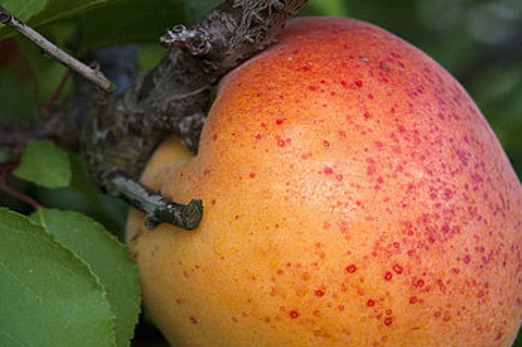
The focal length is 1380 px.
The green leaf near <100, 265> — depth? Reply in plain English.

I'd say 17.6 cm.

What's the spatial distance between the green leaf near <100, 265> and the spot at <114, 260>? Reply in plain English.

roughly 0.2 cm

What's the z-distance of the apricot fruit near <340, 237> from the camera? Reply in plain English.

Looks like 16.3 cm.

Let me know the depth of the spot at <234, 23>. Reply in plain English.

It's about 17.3 cm away.

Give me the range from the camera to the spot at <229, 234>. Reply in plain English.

16.6 cm or so.

